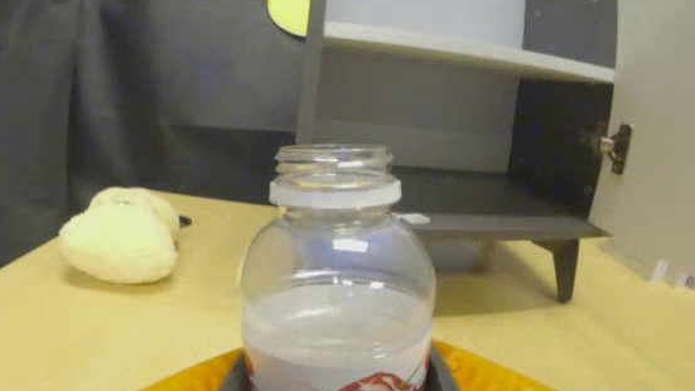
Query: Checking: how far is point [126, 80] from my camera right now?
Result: Maybe 24.1 centimeters.
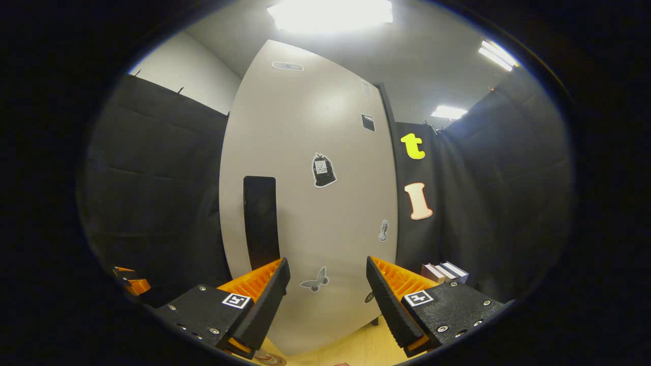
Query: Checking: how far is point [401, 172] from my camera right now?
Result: Maybe 35.5 centimeters.
